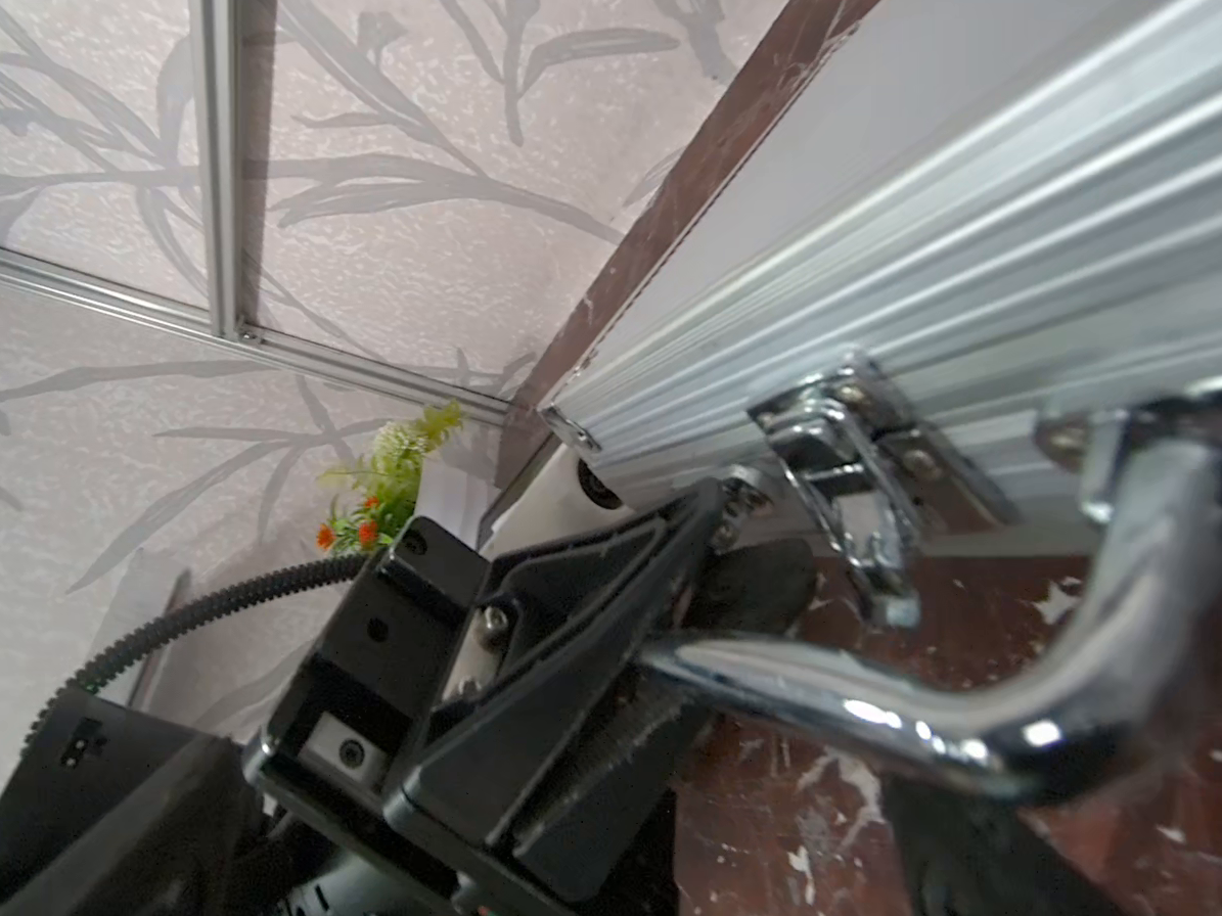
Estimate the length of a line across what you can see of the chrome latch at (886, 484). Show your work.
Real size ≈ 2.5 cm
Edge pixels: (820, 522), (953, 448)
Size in pixels = √((953 - 820)² + (522 - 448)²) = 152 px
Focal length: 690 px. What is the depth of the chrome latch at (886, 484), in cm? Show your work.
Depth = focal length × real size / size in pixels = 690 × 2.5 / 152 = 11.3 cm
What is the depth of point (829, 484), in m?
0.117
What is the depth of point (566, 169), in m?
0.662
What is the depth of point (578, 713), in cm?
13.4
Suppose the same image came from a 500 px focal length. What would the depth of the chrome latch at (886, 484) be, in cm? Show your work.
Depth = focal length × real size / size in pixels = 500 × 2.5 / 152 = 8.2 cm
